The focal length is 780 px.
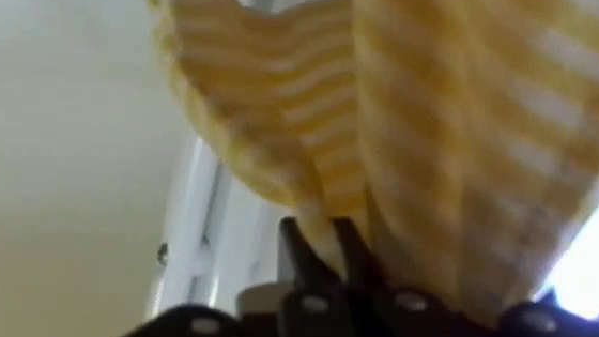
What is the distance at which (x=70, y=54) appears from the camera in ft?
4.309

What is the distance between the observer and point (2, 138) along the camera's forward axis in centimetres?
128.0

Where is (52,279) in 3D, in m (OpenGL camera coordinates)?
(-0.436, -0.198, -1.343)

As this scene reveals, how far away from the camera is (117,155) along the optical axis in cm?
133.9

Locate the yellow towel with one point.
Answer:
(509, 14)

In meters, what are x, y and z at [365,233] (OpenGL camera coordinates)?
(0.013, -0.014, -0.168)

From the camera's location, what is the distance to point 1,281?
131.2 cm

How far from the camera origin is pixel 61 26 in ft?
4.296

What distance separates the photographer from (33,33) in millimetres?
1296

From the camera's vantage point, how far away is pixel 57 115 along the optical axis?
1307 millimetres

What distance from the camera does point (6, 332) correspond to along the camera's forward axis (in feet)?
4.366
